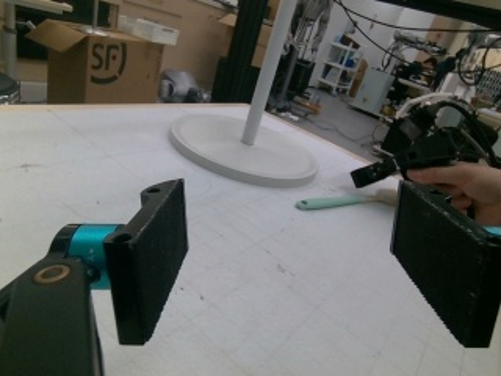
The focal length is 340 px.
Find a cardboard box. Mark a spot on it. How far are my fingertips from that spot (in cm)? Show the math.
Where the fingertips would meet: at (287, 210), depth ≈ 11.4 cm
Cardboard box: at (105, 68), depth ≈ 166.0 cm
Ahead = object depth − fingertip depth = 166.0 − 11.4 = 154.6 cm
Right of the fingertips ≈ -76.0 cm
Down from the fingertips ≈ -59.3 cm
Distance = √(ahead² + right² + down²) = √(154.6² + (-76.0)² + (-59.3)²) = 182.2 cm
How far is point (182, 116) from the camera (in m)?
0.49
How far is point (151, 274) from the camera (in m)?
0.08
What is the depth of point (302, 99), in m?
3.70
